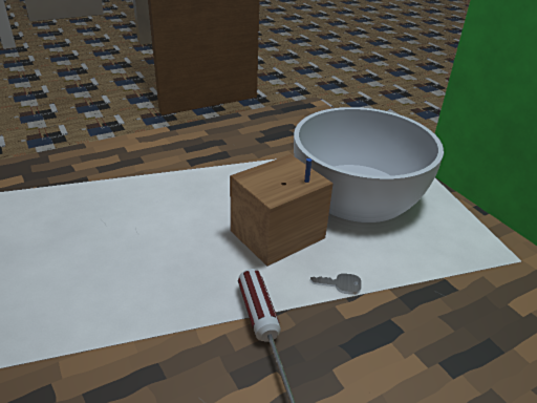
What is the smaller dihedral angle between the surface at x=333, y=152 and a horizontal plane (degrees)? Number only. 63
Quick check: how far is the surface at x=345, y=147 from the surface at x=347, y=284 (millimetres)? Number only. 205
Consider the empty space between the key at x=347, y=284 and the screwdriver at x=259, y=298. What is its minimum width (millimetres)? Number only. 41
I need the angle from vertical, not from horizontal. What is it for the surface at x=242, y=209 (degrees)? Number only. 0
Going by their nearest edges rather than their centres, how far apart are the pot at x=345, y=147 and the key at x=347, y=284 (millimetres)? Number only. 68
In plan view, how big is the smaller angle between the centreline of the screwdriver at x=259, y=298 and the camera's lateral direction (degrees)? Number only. 74
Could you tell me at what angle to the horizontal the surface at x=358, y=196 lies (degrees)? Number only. 80
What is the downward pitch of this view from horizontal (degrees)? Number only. 36
